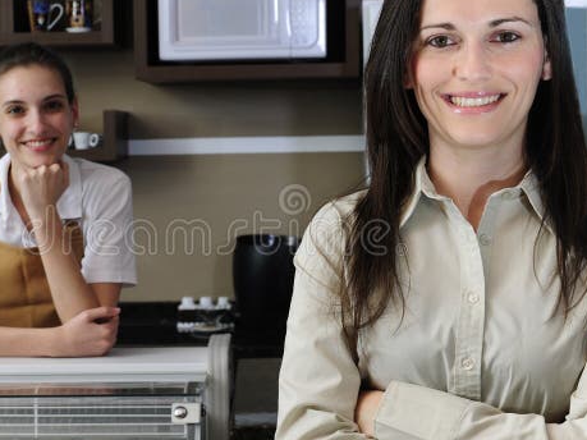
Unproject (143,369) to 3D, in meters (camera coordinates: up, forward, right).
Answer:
(-0.30, 2.01, -0.30)

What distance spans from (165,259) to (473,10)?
99.7 inches

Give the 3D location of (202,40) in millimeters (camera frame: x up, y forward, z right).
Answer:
(562, 3180, -284)

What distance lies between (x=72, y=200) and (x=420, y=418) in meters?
1.59

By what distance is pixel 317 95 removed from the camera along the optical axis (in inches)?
143

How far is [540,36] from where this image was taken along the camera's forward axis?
1288 millimetres

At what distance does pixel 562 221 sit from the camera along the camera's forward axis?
1.31 meters

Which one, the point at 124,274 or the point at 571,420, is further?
the point at 124,274

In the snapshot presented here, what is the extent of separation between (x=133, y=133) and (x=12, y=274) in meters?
1.17

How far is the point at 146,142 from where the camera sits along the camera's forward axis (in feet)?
11.9

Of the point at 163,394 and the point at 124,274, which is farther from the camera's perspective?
the point at 124,274

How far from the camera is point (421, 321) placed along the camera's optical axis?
1293 mm

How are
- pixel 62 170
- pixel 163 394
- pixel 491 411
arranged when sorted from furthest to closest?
1. pixel 62 170
2. pixel 163 394
3. pixel 491 411

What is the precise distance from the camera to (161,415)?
1.81m

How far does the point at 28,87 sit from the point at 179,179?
118cm

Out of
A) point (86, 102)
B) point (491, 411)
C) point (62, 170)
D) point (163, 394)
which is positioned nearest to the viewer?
point (491, 411)

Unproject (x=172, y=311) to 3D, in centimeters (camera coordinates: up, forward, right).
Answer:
(-32, 358, -43)

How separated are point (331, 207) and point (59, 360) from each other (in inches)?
37.3

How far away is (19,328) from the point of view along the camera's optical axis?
7.86ft

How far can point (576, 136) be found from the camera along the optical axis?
134 cm

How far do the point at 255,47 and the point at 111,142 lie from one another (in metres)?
0.56

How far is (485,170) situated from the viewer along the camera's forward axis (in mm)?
1344

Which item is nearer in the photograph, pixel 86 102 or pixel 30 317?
pixel 30 317
